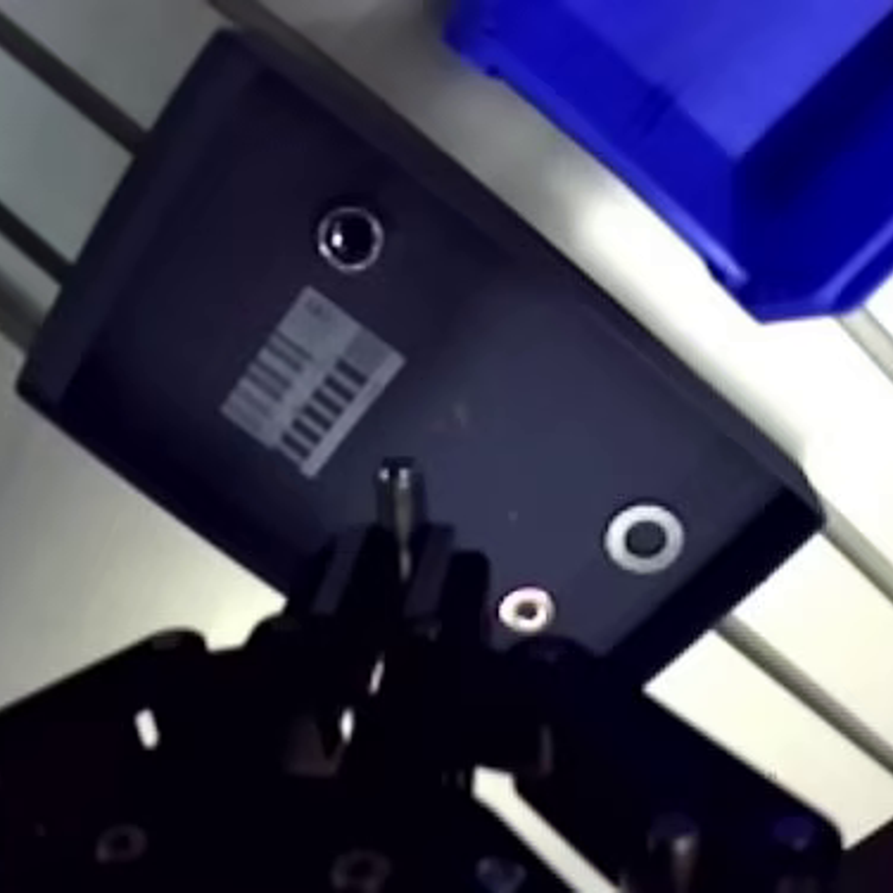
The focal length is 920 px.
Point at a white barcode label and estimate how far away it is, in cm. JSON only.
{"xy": [321, 371], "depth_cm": 25.7}
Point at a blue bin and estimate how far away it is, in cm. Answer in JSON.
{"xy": [803, 122], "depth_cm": 22.8}
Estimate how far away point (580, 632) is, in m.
0.30
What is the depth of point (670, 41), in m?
0.22
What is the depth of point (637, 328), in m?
0.24
